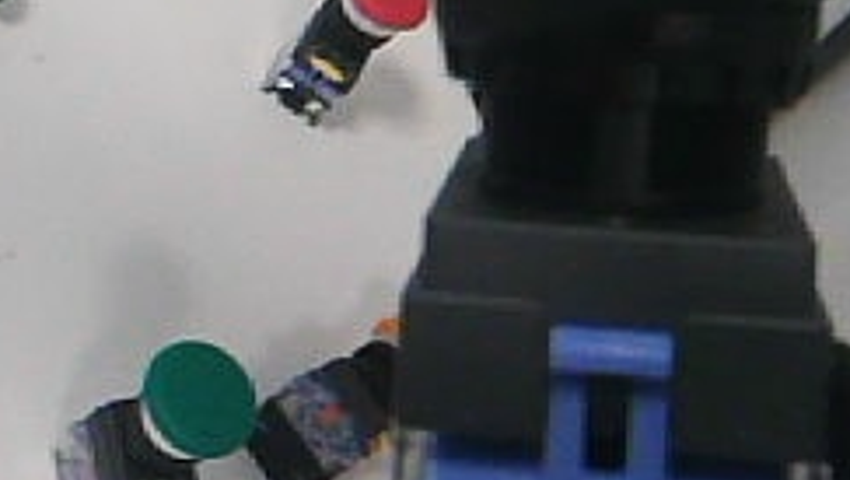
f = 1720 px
How far should the jaws open to grab the green button at 194,383? Measure in cm. A rough figure will do. Digits only.

4

